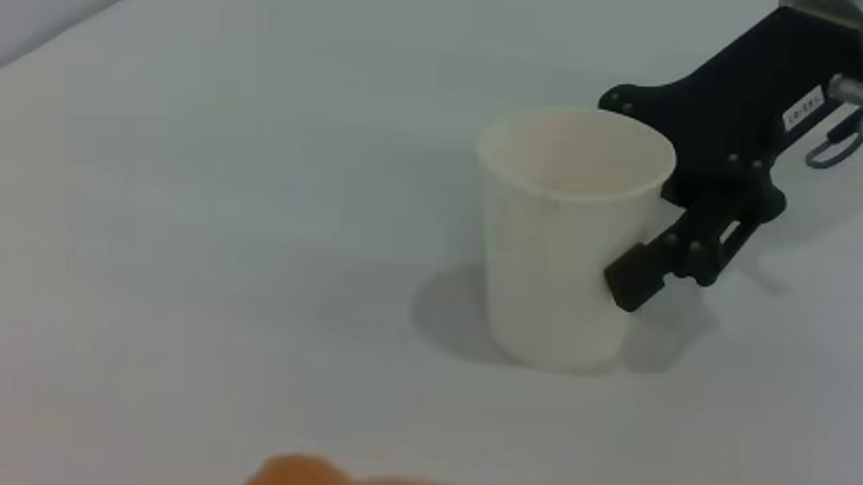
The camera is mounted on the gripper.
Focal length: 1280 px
the white paper cup real width (meters): 0.060
est. length of the white paper cup (meters): 0.100
the white paper cup depth value (meters): 0.474
